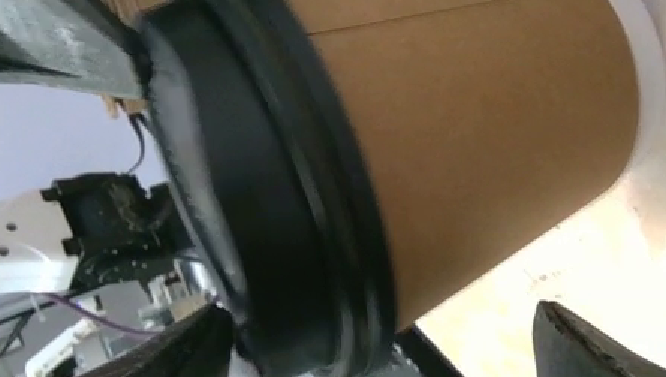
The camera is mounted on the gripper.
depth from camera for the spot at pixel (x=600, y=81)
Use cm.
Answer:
13.1cm
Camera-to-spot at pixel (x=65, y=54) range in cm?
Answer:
13.5cm
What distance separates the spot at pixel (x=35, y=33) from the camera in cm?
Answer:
13.5cm
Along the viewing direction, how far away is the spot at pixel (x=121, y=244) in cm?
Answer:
51.6cm
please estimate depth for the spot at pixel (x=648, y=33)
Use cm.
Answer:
14.0cm
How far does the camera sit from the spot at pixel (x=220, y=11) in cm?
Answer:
10.8cm
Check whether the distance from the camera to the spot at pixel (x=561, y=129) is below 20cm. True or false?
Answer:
true
